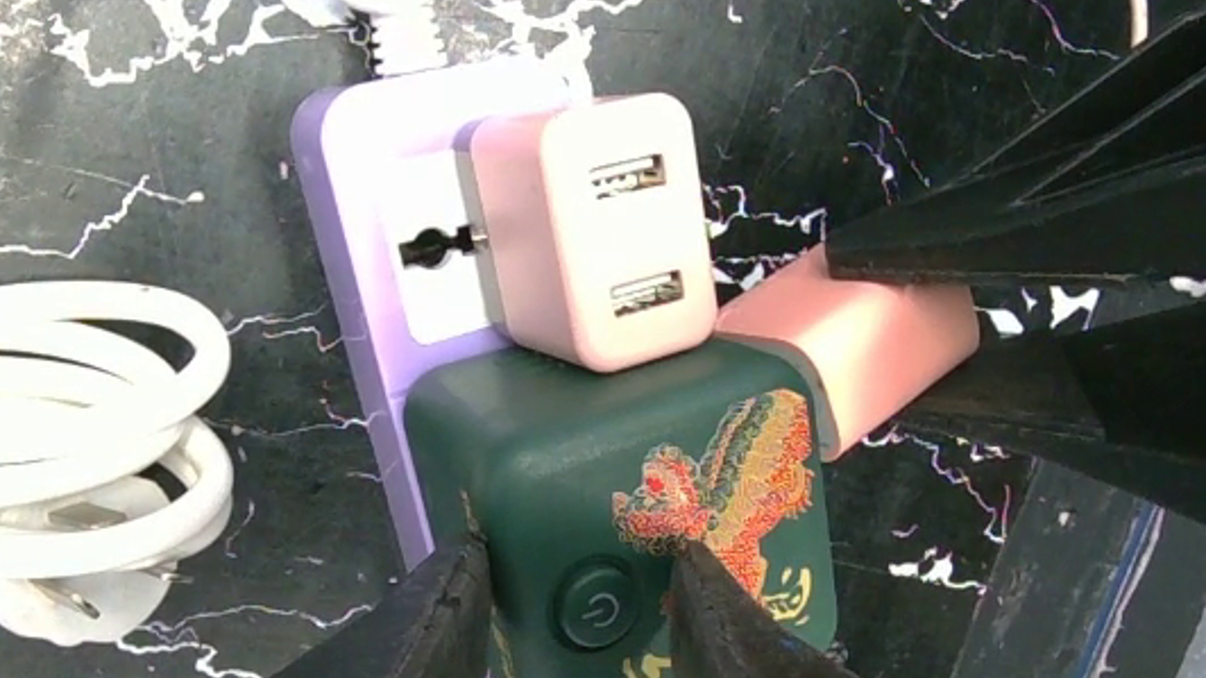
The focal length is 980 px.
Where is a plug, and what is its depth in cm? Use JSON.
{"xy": [590, 223], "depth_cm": 14.5}
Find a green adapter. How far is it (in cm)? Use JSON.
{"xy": [597, 468], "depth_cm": 13.9}
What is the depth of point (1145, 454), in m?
0.160
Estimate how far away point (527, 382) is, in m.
0.154
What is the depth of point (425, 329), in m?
0.173
